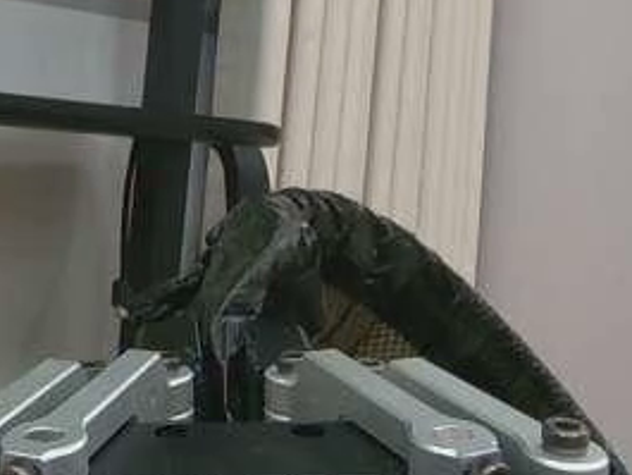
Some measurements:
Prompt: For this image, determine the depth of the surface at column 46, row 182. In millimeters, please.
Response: 960 mm

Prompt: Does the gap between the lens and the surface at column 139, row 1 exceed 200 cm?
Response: No

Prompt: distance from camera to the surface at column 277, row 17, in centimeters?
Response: 96.4 cm

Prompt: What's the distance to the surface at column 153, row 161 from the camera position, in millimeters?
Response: 924 mm

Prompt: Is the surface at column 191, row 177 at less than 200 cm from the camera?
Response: Yes

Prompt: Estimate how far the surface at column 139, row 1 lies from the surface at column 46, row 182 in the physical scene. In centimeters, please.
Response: 22.7 cm

